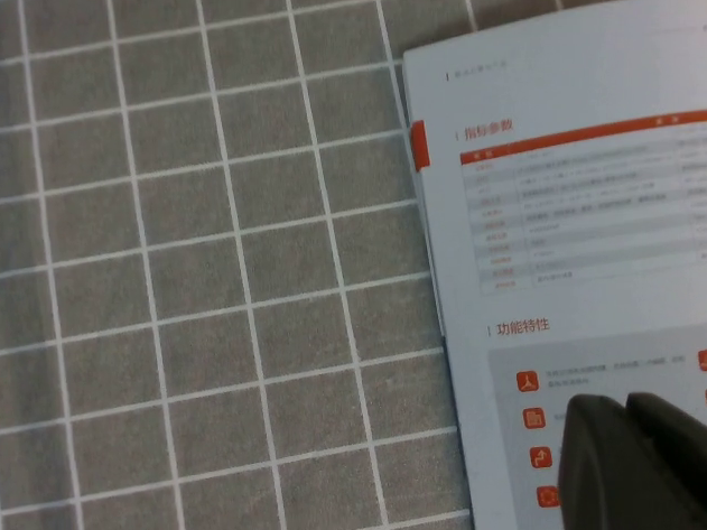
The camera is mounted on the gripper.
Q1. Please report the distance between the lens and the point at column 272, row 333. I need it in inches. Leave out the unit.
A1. 14.6

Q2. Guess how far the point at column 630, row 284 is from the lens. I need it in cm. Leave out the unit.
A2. 34.5

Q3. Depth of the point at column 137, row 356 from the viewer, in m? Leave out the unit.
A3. 0.368

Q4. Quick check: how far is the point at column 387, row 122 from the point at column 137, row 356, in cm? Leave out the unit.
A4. 19.4

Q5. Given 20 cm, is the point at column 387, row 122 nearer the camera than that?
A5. no

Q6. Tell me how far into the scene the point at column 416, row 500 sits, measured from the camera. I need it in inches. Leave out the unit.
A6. 13.8

